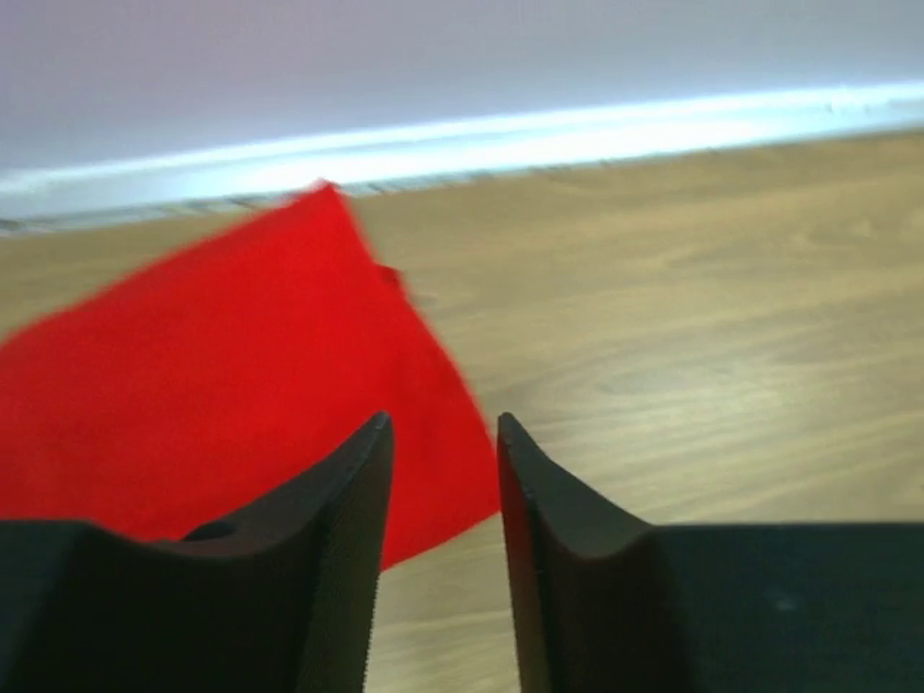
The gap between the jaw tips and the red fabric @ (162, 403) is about twenty-three centimetres.
